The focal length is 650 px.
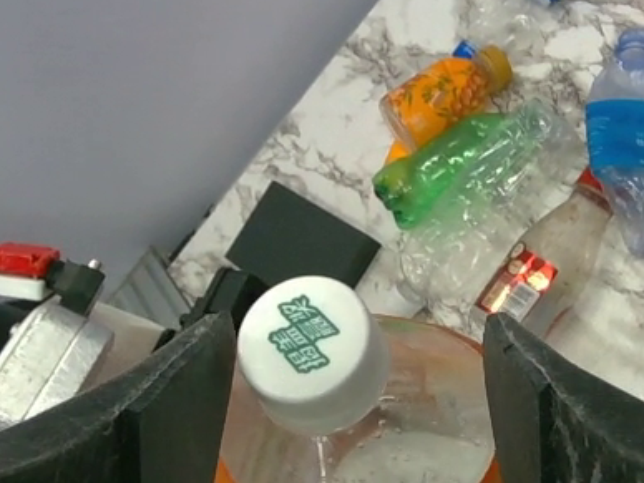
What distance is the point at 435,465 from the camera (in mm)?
160

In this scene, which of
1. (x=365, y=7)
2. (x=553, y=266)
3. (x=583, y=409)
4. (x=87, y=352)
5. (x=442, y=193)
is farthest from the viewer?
(x=365, y=7)

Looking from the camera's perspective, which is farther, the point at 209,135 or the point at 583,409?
the point at 209,135

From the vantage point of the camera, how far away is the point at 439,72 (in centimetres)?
57.0

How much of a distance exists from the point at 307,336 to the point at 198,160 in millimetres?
688

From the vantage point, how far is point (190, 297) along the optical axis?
2.502ft

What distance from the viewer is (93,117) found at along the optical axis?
0.71 m

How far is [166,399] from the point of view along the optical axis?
0.378 ft

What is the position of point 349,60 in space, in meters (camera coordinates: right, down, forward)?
(0.032, -0.208, 0.747)

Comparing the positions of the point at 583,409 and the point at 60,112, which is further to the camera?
the point at 60,112

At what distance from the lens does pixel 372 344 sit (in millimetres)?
133

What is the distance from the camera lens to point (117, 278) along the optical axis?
0.83 m

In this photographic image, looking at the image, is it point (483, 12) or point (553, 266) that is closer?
point (553, 266)

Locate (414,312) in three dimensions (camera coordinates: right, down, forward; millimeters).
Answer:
(82, 63, 571)

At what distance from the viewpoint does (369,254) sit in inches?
24.09

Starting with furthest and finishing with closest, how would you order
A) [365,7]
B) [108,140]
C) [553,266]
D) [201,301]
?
[365,7] > [108,140] > [553,266] > [201,301]

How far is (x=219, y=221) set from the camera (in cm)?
78.1

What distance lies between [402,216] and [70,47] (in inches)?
14.60

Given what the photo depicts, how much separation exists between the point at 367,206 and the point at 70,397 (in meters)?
0.56

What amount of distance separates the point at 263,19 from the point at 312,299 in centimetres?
66.2

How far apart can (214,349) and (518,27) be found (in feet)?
1.84

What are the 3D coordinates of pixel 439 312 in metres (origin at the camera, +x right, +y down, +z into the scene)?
(0.101, 0.061, 0.555)

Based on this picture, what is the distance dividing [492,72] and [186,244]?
42.0cm
